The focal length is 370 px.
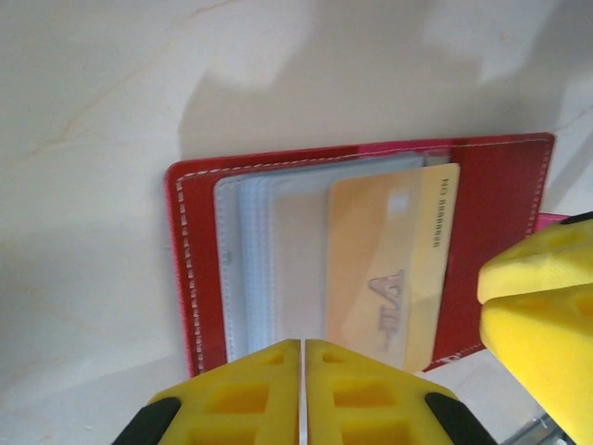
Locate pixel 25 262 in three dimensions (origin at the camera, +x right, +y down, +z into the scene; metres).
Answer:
(-0.060, 0.009, 0.080)

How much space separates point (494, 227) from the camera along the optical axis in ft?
0.518

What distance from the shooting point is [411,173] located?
12.1cm

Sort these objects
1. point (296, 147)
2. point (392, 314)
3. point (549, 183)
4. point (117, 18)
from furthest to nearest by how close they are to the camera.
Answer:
point (549, 183) > point (392, 314) > point (296, 147) > point (117, 18)

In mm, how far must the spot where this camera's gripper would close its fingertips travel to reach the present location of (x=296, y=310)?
20

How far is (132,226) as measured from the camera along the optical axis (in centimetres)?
8.9

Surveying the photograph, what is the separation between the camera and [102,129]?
7.9 cm

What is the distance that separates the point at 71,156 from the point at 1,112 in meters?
0.014

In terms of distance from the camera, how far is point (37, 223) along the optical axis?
0.258ft

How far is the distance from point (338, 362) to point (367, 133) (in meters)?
0.070

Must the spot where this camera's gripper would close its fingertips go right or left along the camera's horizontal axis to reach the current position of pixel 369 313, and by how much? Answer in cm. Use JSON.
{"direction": "right", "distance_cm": 2.4}

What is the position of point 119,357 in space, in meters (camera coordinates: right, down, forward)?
(-0.048, 0.036, 0.097)

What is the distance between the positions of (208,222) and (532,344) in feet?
0.285

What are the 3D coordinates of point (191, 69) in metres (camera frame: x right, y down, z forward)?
(-0.025, -0.035, 0.085)

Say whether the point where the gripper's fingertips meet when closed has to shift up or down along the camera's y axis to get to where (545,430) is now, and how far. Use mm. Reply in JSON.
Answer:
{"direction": "down", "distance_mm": 128}

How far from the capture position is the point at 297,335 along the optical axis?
115mm

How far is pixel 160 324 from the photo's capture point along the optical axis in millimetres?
100

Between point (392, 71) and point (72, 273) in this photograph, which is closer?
point (72, 273)

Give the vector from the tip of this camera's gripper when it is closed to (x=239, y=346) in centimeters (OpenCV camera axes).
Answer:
(-1.9, 0.2, 1.5)

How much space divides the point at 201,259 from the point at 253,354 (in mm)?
28

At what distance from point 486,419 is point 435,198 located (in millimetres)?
184

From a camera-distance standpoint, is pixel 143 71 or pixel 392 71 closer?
pixel 143 71

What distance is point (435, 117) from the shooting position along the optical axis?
128 millimetres

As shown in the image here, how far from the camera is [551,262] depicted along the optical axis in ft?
0.373

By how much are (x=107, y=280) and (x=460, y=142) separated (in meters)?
0.124

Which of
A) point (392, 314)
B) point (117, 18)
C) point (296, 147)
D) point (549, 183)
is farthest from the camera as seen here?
point (549, 183)

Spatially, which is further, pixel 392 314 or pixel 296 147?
pixel 392 314
